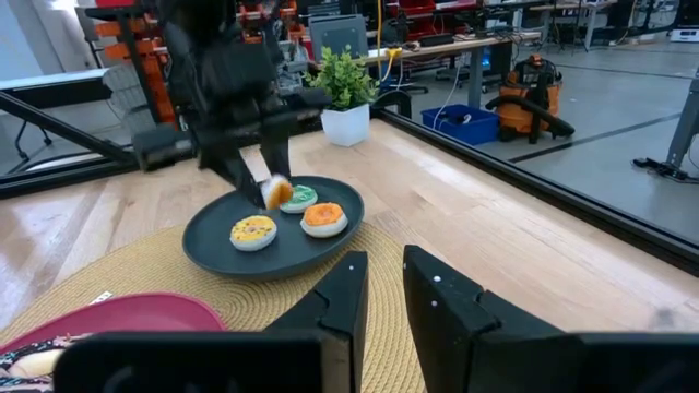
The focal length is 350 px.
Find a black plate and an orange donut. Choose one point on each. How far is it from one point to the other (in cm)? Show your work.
Black plate: at (297, 250), depth ≈ 35.8 cm
Orange donut: at (323, 213), depth ≈ 38.4 cm
Difference across the image ≈ 4.4 cm
Depth difference = 38.4 - 35.8 = 2.6 cm
Straight-line distance = sqrt(difference across the image^2 + depth difference^2) = sqrt(4.4^2 + 2.6^2) = 5.1 cm
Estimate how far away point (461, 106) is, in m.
2.818
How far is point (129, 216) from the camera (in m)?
0.475
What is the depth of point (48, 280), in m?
0.363
